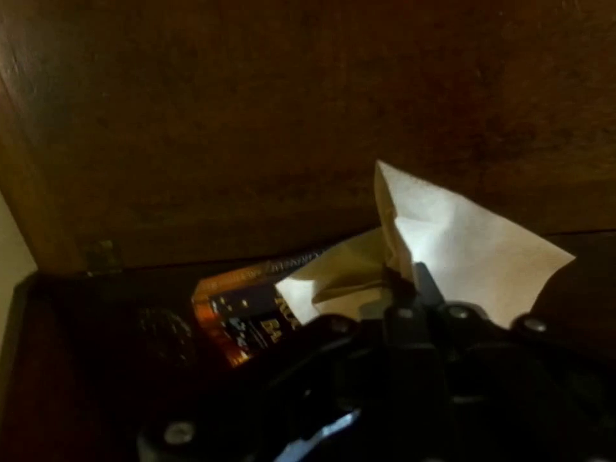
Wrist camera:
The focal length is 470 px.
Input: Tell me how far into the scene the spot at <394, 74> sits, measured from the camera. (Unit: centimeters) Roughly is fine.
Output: Estimated at 29cm.
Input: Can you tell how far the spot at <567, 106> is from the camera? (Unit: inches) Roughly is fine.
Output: Close to 11in.
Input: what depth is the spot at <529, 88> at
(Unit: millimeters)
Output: Roughly 276mm.
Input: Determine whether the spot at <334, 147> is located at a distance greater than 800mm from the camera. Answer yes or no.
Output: no
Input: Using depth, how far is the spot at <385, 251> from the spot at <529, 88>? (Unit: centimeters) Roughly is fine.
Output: I'd say 17cm.
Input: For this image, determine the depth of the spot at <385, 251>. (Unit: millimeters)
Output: Around 172mm.
